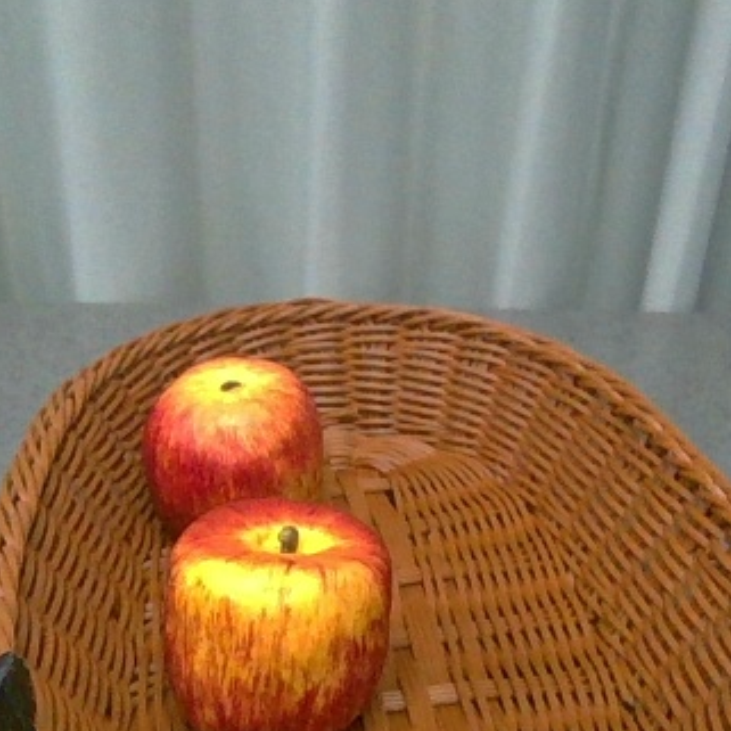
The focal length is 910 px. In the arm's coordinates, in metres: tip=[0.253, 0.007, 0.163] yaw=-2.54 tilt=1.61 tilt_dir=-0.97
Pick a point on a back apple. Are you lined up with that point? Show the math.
Back apple: pixel (233, 433)
Where the gripper would land if lowered straight down: below the picture
Gap right in the picture ≈ -0.037 m
Gap up in the picture ≈ 0.220 m
Picture right, in the arm's axes = (cos(yaw), sin(yaw)) = (cos(-2.54), sin(-2.54)) = (-0.824, -0.566)
Picture up, in the arm's axes = (-sin(yaw), cos(yaw)) = (0.566, -0.824)
Move = gap right × picture right + gap up × picture up = -0.037 × (-0.824, -0.566) + 0.220 × (0.566, -0.824) = (0.155, -0.160) m
New position = tip + move = (0.253, 0.007) + (0.155, -0.160) = (0.408, -0.153) m
Length of the move = √(0.155² + (-0.160)²) = 0.223 m
Lined up (within 0.02 m)? 0.223 ≥ 0.02, so no
